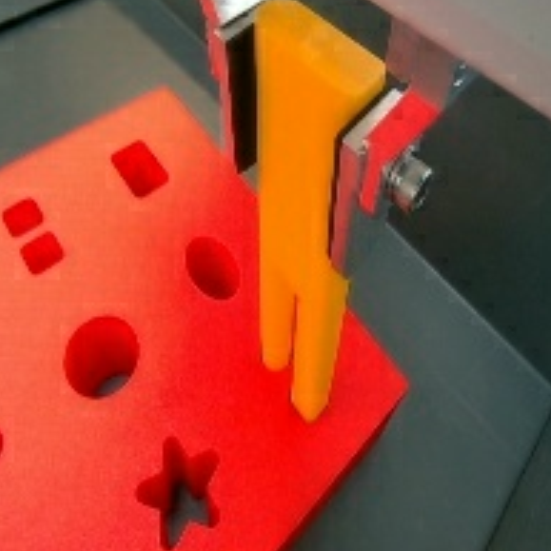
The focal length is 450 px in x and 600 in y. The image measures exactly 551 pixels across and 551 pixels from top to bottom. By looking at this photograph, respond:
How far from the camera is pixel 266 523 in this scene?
7.76 inches

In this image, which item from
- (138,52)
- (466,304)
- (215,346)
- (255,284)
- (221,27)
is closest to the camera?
(221,27)

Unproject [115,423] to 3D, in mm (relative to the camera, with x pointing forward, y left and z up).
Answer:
(209, 75, -52)

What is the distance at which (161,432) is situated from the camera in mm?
210

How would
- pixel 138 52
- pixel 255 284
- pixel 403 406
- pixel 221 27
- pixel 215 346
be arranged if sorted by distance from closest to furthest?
pixel 221 27 < pixel 215 346 < pixel 255 284 < pixel 403 406 < pixel 138 52

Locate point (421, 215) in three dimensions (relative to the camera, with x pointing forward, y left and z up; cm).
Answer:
(33.4, -11.0, 3.4)

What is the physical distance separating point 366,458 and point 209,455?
0.105 m

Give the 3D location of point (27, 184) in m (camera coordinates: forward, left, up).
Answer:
(0.268, 0.149, 0.041)

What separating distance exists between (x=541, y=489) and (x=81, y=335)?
0.872 ft

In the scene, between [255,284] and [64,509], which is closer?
[64,509]

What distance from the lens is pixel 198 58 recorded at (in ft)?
1.392

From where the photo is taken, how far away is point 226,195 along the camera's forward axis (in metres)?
0.282

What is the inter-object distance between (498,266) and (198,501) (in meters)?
0.229

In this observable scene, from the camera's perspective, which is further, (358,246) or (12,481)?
(12,481)

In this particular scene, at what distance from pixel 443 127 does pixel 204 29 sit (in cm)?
24.3

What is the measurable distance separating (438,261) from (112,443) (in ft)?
0.809

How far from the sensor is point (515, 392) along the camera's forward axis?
29.9cm

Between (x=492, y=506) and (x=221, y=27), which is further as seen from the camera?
(x=492, y=506)

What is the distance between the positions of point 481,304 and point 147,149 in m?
0.249

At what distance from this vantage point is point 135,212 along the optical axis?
0.268 metres

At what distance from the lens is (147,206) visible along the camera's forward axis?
0.270 m

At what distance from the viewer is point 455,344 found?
1.022 ft

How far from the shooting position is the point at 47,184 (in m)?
0.269
